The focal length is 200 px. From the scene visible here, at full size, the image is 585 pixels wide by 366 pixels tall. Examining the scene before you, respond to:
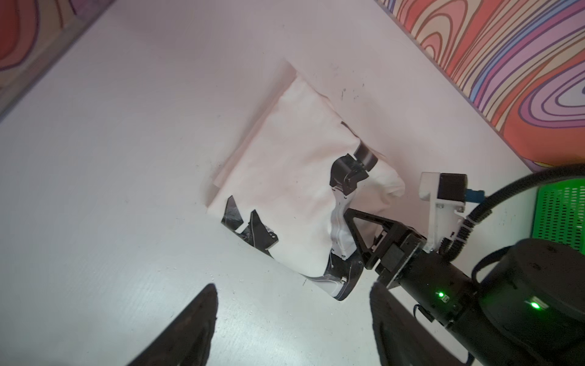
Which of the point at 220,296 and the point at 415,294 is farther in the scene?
the point at 220,296

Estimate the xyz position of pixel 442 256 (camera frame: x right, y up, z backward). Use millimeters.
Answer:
(169, -82, -233)

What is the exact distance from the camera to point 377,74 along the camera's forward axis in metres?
0.385

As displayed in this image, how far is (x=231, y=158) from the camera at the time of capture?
279 mm

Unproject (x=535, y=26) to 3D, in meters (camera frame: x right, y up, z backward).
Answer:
(0.425, 0.251, -0.360)

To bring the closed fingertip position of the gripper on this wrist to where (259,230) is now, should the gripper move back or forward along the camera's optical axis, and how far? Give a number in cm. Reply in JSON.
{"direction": "forward", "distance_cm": 17.0}

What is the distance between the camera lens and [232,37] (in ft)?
0.965

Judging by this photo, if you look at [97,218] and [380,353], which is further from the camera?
[97,218]

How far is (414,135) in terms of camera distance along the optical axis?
40.6 cm

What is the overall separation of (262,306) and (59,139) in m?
0.295

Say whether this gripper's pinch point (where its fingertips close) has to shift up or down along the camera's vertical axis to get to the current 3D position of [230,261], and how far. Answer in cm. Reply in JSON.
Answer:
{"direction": "down", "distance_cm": 4.9}

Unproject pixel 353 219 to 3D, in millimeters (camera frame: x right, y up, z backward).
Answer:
(85, -53, -295)

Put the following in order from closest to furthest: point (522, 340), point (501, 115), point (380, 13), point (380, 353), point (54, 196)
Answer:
point (380, 353), point (522, 340), point (54, 196), point (380, 13), point (501, 115)

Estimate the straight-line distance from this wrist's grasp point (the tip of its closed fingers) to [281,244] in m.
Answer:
0.178

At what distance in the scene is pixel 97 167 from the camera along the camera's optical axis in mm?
228

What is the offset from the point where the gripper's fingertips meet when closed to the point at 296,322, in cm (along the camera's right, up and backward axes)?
(0.4, -13.9, -19.7)

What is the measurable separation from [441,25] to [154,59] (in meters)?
0.526

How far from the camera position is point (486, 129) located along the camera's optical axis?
0.494 meters

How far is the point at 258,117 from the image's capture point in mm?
297

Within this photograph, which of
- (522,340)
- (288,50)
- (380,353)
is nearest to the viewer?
(380,353)

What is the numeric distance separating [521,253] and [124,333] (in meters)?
0.383

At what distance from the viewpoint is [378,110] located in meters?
0.378

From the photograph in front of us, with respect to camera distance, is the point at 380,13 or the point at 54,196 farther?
the point at 380,13

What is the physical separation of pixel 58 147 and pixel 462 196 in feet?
1.453

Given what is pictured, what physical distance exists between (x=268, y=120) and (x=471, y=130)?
0.483 meters

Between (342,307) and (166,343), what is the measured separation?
0.313 metres

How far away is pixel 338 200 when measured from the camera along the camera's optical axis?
0.302m
